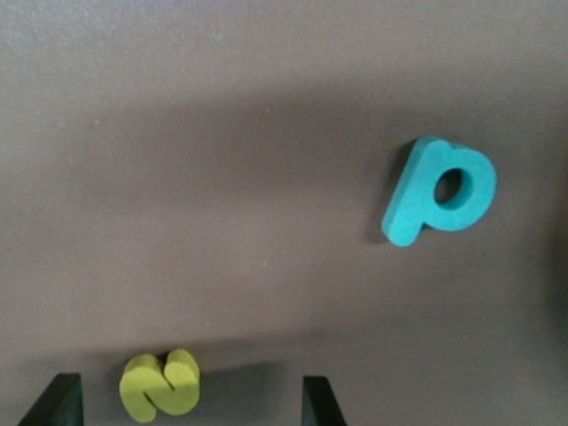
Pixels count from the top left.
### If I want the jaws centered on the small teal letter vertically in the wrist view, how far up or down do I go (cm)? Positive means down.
-6.2

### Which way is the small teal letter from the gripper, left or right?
right

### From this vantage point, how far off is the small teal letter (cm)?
14.5

